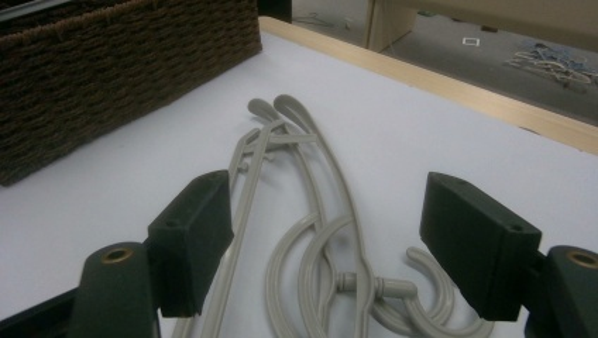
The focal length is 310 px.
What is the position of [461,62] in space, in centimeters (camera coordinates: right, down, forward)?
(95.4, -62.1, 177.8)

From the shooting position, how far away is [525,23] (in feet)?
4.161

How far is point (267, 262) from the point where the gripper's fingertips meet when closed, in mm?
154

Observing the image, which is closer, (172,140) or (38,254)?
(38,254)

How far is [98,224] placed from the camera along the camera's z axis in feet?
0.889

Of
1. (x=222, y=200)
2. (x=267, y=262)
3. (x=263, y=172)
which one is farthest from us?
(x=263, y=172)

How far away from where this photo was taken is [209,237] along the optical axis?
3.14 inches

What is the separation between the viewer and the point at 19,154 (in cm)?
29.6

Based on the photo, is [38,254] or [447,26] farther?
[447,26]

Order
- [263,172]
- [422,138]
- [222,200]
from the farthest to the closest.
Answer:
[422,138], [263,172], [222,200]

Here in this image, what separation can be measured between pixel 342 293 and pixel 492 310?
6.62 inches

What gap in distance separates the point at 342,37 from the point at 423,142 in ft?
6.214

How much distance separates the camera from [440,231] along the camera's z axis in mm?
87

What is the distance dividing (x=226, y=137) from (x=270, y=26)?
1.154 feet

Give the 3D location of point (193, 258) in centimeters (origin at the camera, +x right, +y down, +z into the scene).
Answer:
(-2.4, 2.1, 7.1)

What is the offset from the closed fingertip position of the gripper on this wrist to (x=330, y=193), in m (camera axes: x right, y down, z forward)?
(0.022, 0.017, 0.180)

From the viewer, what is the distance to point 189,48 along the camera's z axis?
38.8 cm

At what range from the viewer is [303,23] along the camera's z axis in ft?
7.176

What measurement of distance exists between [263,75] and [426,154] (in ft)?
0.824

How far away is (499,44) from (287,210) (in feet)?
7.377

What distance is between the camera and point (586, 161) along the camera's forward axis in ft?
1.038

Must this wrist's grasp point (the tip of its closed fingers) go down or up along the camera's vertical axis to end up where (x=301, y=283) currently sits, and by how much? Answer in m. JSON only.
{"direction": "down", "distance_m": 0.080}

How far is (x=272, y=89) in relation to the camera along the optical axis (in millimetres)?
418

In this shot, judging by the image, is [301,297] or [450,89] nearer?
[301,297]

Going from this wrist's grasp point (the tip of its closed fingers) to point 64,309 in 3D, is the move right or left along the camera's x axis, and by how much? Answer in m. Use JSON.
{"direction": "left", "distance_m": 0.055}

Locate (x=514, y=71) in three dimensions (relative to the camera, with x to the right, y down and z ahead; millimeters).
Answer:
(1206, -547, 1700)

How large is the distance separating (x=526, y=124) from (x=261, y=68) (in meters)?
0.364
